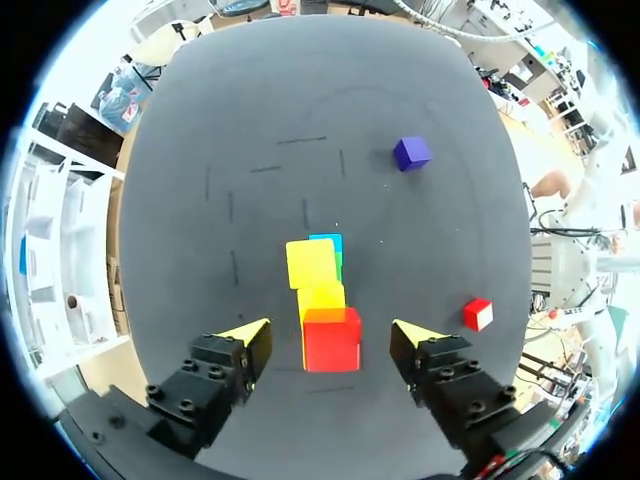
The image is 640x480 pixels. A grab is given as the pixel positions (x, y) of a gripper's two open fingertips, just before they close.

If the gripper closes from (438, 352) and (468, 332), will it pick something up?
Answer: No

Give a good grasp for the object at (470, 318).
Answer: [[471, 291], [476, 333]]

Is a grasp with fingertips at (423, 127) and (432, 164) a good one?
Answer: No

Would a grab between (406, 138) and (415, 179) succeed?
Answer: Yes

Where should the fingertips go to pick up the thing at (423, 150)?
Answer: [[383, 167], [434, 157]]

